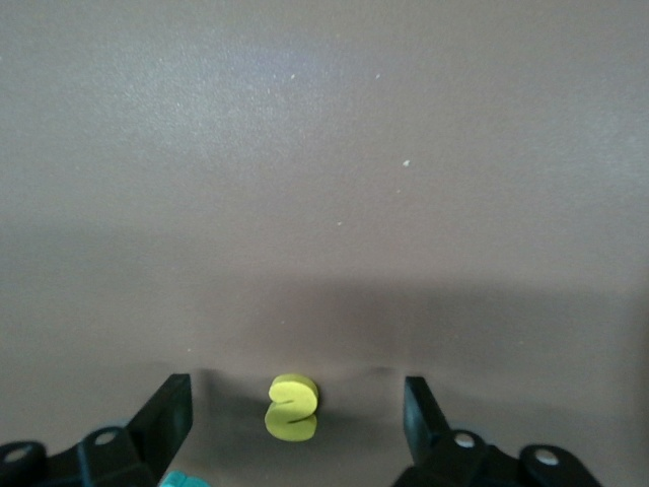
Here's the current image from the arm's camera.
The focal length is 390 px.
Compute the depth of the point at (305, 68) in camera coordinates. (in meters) 0.147 m.
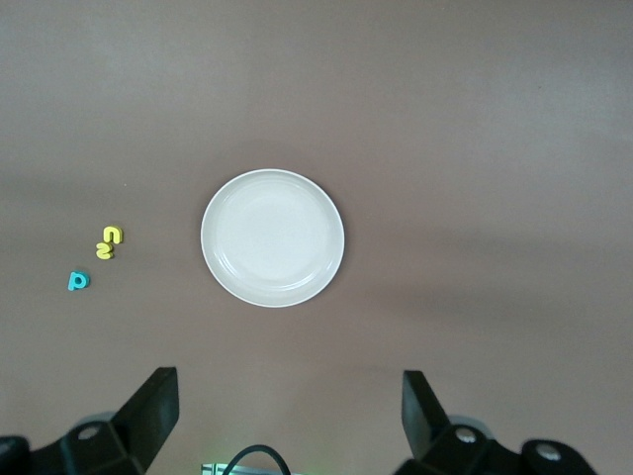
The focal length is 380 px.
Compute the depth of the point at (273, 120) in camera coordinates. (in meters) 0.511 m.
